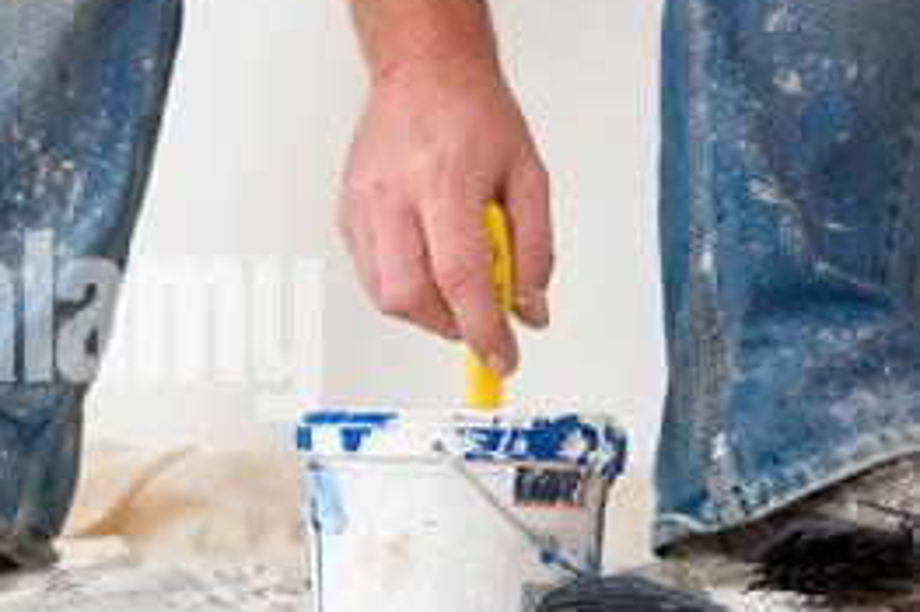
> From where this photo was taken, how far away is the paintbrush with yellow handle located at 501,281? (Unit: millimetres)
approximately 1672mm
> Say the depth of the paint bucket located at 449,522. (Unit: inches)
approximately 65.9in
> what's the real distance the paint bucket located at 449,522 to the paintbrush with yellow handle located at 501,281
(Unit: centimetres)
approximately 13.4cm
